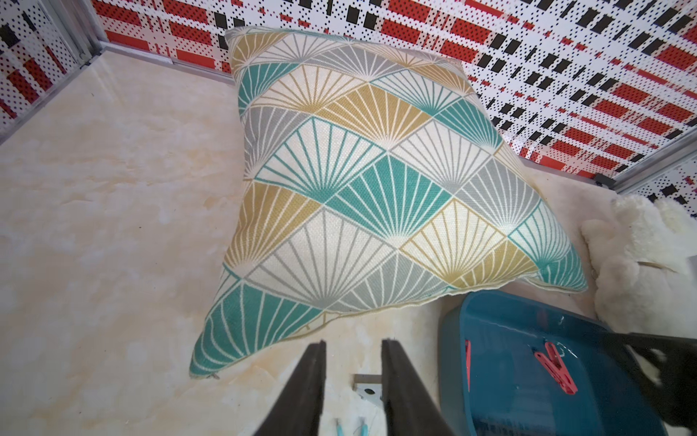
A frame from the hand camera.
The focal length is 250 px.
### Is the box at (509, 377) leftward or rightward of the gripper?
right

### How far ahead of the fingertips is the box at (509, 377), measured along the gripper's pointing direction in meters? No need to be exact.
Roughly 0.13 m ahead of the tips.

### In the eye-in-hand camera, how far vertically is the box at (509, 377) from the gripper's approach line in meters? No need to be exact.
Estimate: 0.23 m down.

